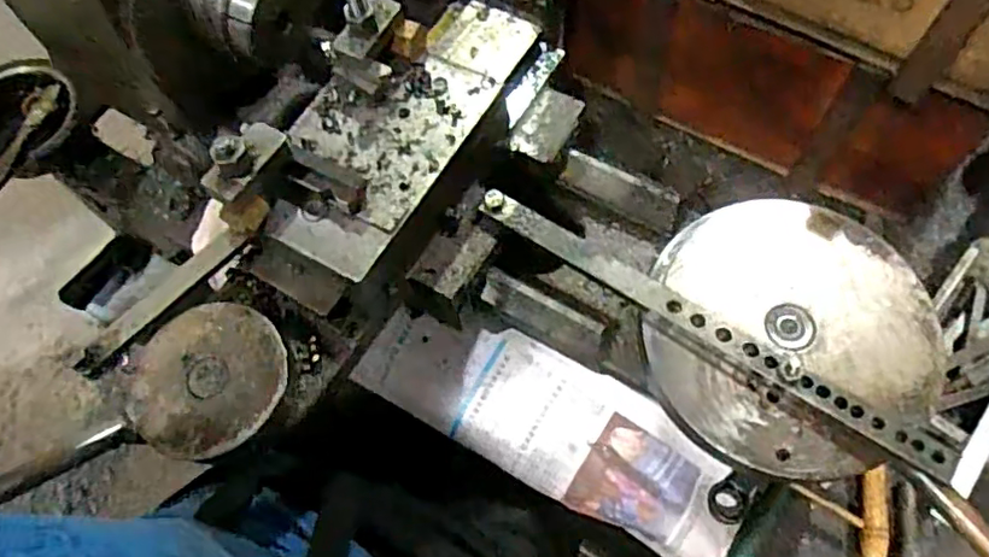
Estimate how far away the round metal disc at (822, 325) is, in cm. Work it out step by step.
Endpoints: (642, 338), (943, 338)
True span ≈ 19.8 cm
Apparent span = 943 - 642 = 301 px
Focal length ≈ 700 px
Depth = focal length × true span / apparent span = 700 × 19.8 / 301 = 46.0 cm
